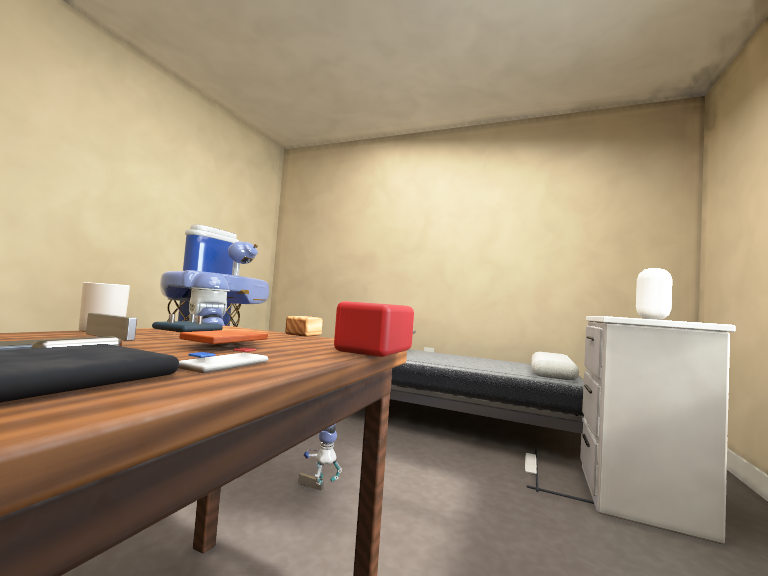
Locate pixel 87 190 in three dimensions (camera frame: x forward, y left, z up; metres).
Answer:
(2.486, 2.082, 0.685)

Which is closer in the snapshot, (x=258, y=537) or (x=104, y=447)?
(x=104, y=447)

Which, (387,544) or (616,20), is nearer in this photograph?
(387,544)

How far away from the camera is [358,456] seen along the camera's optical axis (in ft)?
6.60

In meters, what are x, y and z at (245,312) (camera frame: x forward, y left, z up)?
(3.917, 1.532, -0.271)

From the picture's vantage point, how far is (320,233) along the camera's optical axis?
13.430ft

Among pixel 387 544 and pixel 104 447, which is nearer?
pixel 104 447

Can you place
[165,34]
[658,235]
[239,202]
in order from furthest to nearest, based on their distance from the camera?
[239,202]
[658,235]
[165,34]

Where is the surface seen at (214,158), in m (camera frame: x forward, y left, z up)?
(3.447, 1.650, 1.261)

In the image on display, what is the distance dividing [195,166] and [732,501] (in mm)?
4390

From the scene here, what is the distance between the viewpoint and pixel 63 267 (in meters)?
2.38

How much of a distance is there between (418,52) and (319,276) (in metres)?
2.39

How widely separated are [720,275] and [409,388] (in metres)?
2.28

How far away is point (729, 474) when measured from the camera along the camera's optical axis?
6.986ft

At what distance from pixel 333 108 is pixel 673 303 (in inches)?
132.46

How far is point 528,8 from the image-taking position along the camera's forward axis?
2122 mm

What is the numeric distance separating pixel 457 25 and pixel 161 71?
7.888 ft

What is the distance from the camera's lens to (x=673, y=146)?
9.387ft

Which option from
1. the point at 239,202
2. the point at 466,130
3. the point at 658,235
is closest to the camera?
the point at 658,235

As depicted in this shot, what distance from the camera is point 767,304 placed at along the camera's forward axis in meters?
1.94

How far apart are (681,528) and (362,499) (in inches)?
57.40

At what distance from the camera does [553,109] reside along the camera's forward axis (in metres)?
3.13

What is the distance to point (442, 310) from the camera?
348.5 cm
